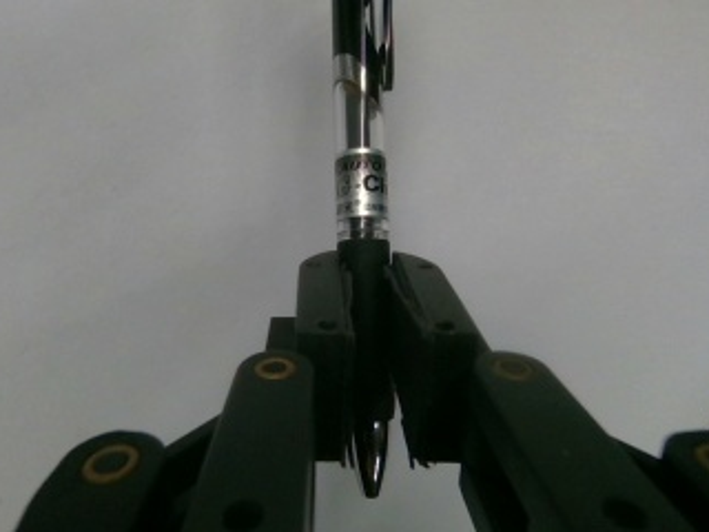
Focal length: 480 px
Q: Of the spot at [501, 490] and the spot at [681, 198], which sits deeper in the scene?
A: the spot at [681, 198]
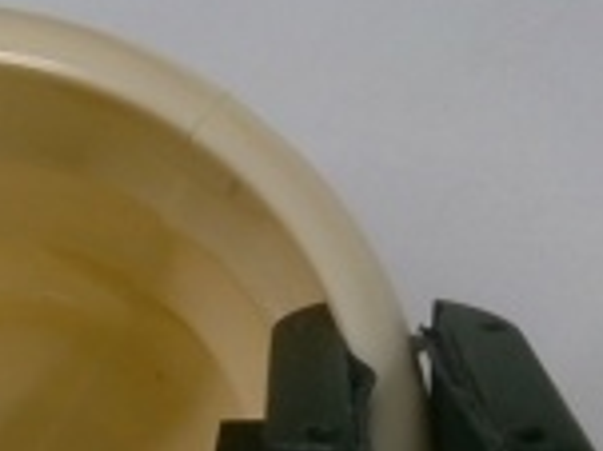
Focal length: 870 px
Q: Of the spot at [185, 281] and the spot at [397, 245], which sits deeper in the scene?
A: the spot at [397, 245]
